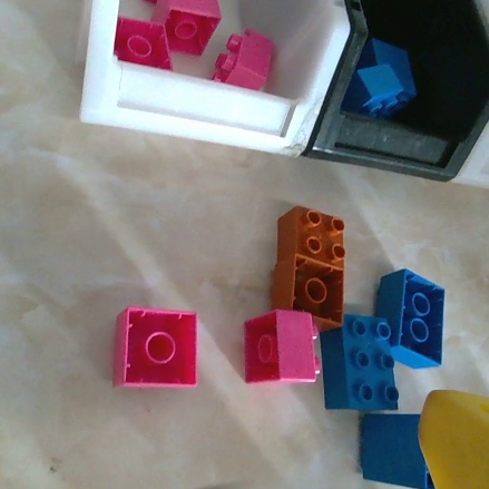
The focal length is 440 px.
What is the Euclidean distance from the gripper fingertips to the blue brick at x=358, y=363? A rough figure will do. It measures 15 centimetres.
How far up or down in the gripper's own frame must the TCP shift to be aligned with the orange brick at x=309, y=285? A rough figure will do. The gripper's vertical error to the orange brick at x=309, y=285, expressed in its own frame, is 5 centimetres down.
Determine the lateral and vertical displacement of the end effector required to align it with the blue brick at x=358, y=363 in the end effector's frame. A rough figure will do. To center the blue brick at x=358, y=363 on the tool axis, the gripper moves 8 centimetres to the right and 7 centimetres down.
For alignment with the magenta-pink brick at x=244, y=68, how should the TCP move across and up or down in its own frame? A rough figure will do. Move the gripper 2 centimetres to the right and 6 centimetres up.
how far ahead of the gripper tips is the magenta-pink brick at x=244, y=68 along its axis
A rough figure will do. That'd be 19 centimetres.
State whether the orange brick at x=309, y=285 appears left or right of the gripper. Right, judging by the image.
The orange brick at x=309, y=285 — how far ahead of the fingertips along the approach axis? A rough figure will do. 13 centimetres forward.
